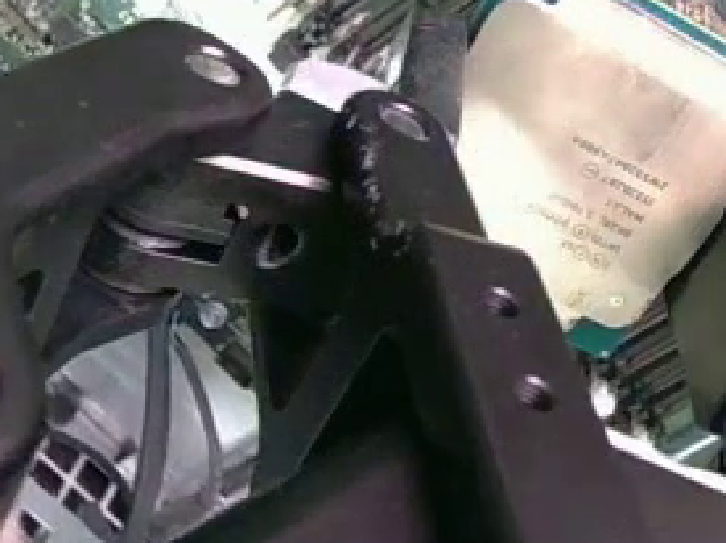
Input: Depth estimate for point 439,296, please. [cm] Round it.
Output: Around 8 cm.
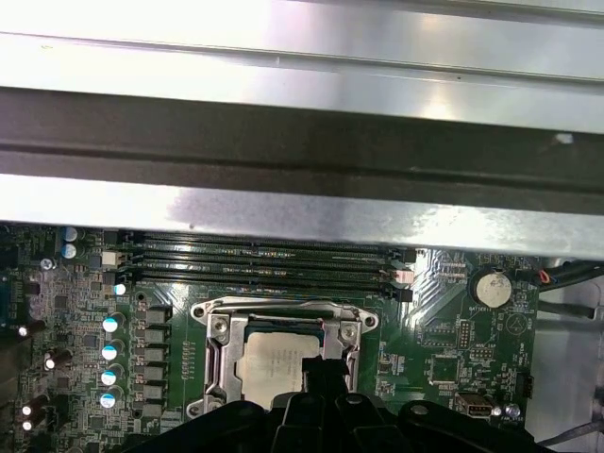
Input: Depth estimate for point 409,66, please. [cm] Round it.
Output: Around 23 cm.
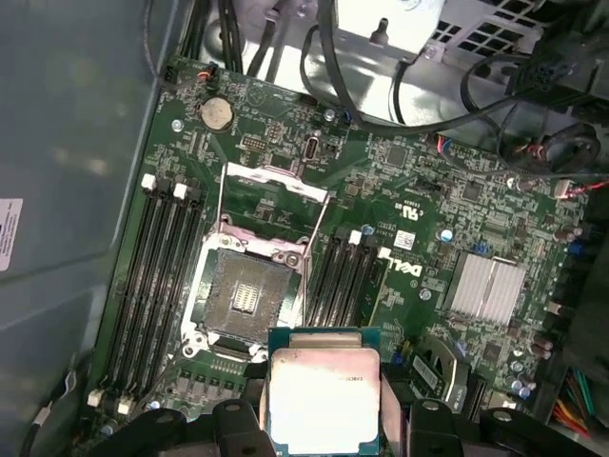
Input: Depth estimate for point 85,430, please. [cm] Round it.
Output: Around 27 cm.
